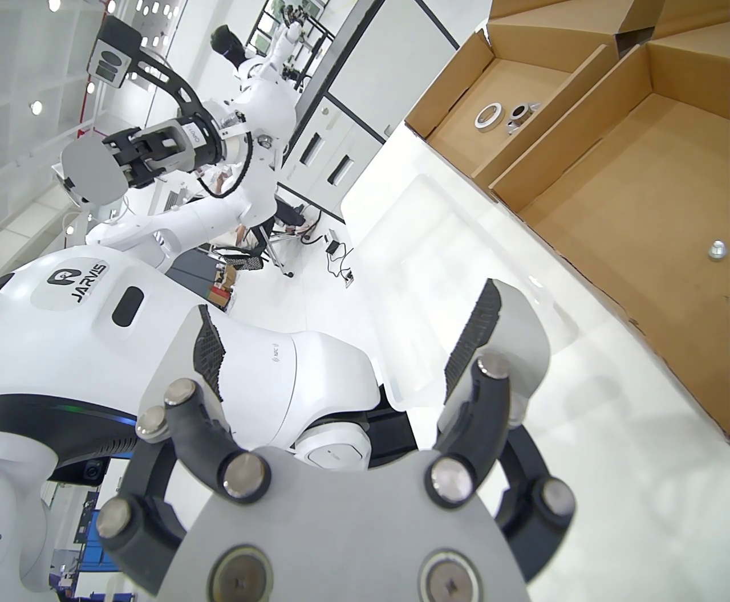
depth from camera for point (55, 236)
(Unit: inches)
Around 182.8 in.
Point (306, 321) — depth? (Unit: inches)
Around 92.6 in.
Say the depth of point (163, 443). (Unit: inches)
Around 2.9 in.
